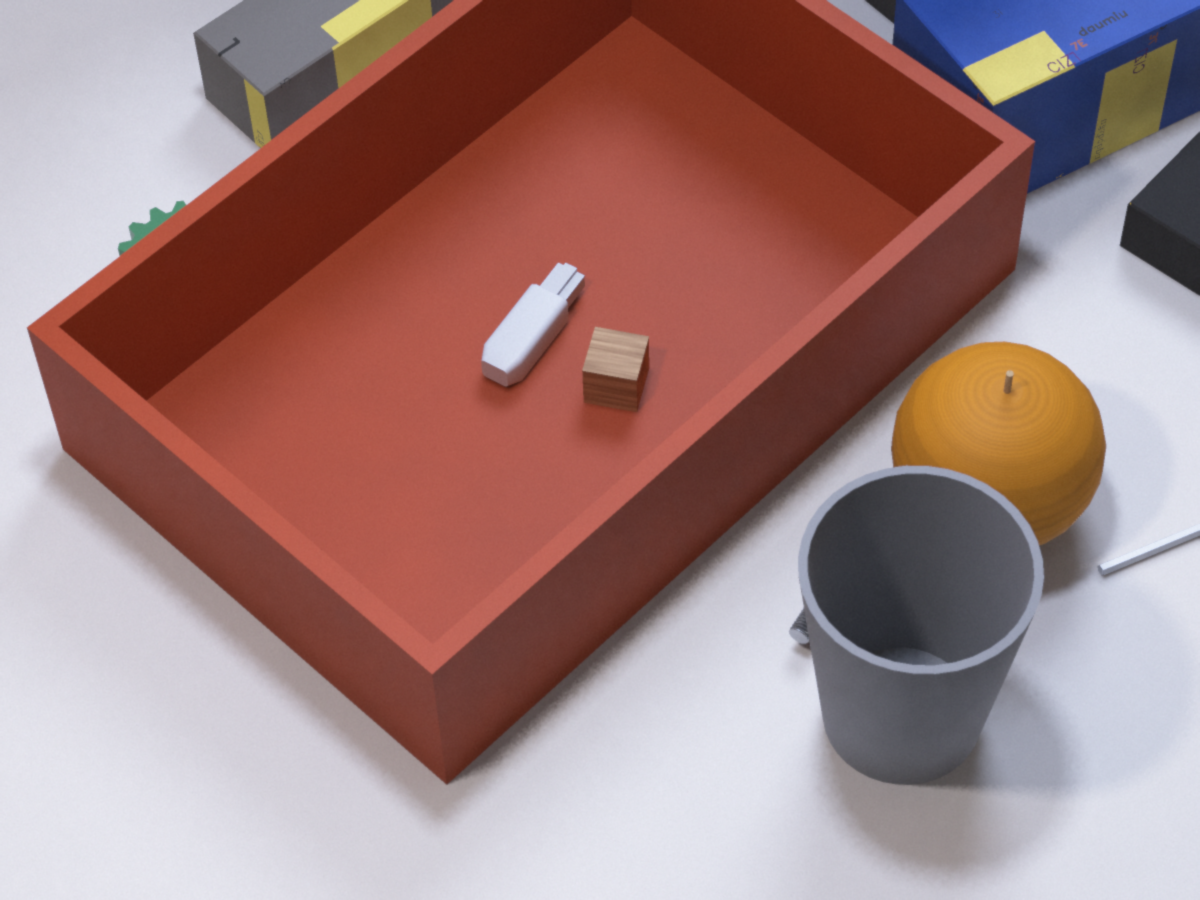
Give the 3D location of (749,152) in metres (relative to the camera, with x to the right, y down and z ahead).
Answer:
(0.058, -0.115, 1.170)

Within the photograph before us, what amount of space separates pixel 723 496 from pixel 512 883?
15.6cm

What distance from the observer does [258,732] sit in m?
1.035

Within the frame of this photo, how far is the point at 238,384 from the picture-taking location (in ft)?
3.653

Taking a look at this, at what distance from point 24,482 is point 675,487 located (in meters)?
0.246

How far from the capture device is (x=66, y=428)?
1082 mm

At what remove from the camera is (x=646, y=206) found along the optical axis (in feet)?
3.794

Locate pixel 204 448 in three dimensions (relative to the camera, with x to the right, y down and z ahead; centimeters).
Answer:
(-14.4, -0.1, 109.8)

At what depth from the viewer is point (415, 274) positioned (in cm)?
114.0

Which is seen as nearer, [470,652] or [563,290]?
[470,652]

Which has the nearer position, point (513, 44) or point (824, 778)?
point (824, 778)

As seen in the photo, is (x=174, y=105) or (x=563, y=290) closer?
(x=563, y=290)

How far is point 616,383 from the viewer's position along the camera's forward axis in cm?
109.1

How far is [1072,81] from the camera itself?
3.659 feet

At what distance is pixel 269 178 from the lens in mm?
1084

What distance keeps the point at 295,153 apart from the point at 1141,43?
31.5cm

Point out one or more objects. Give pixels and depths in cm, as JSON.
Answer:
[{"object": "block", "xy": [615, 369], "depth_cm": 108.9}]

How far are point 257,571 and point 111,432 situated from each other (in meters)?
0.074
